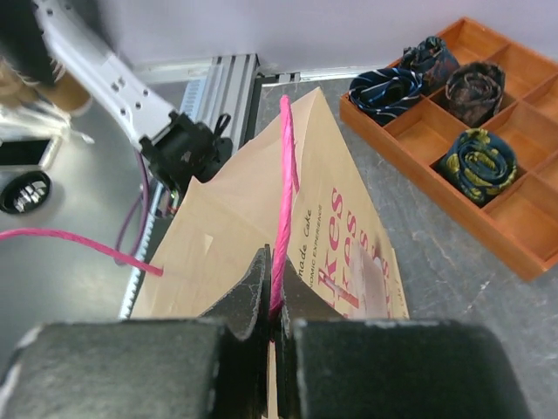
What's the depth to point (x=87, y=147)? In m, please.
0.634 m
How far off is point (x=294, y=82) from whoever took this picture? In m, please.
0.625 m
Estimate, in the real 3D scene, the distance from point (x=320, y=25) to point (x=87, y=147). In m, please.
0.483 m
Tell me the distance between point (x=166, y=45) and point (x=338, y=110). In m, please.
0.383 m
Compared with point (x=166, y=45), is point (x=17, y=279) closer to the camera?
yes
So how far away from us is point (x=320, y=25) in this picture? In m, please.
0.610 m
